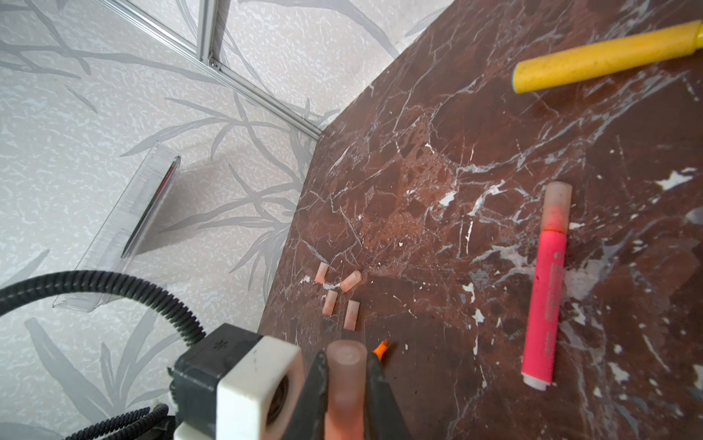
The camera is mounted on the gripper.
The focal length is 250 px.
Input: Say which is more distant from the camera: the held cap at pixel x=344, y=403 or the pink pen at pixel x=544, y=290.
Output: pink pen
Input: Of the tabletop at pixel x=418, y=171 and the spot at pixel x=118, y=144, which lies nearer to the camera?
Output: tabletop at pixel x=418, y=171
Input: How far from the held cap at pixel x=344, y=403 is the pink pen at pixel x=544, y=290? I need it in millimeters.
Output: 159
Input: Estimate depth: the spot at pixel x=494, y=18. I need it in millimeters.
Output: 329
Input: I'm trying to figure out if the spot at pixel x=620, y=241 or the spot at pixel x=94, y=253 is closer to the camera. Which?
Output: spot at pixel x=620, y=241
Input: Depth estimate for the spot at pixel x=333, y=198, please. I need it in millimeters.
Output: 558
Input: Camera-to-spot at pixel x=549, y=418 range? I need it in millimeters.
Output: 154
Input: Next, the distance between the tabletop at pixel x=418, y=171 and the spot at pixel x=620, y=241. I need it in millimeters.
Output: 215
